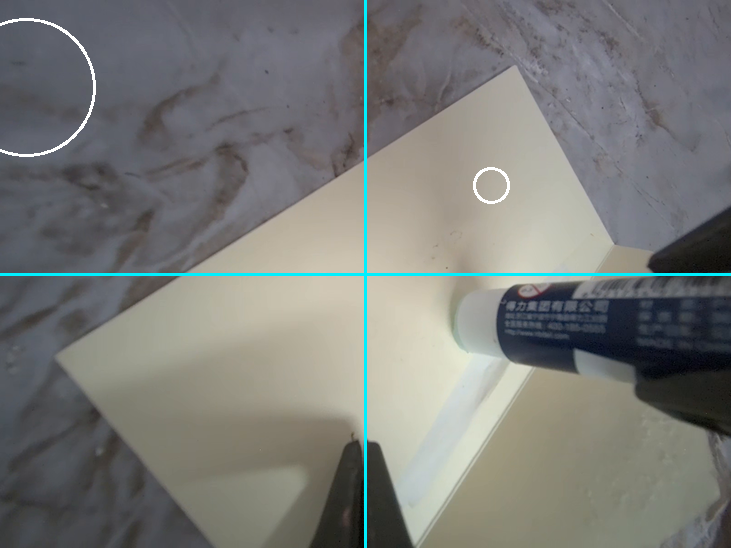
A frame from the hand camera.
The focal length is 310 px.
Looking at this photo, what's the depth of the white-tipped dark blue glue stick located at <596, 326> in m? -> 0.075 metres or so.
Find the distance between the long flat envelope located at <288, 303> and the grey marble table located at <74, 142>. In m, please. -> Roughly 0.070 metres in a straight line.
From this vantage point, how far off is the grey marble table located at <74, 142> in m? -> It's roughly 0.084 metres from the lens.
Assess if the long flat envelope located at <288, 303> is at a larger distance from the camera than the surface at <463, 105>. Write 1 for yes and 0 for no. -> 0
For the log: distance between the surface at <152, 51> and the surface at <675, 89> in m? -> ~0.360 metres
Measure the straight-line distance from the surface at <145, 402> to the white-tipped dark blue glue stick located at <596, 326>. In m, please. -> Around 0.115 metres.
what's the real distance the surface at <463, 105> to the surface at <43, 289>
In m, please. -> I'd say 0.165 metres.
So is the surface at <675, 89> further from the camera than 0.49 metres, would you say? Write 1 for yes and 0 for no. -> 0
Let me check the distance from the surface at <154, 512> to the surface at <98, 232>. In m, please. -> It comes to 0.069 metres.
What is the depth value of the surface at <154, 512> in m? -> Maybe 0.074 metres.
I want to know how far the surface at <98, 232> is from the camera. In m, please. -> About 0.082 metres from the camera.
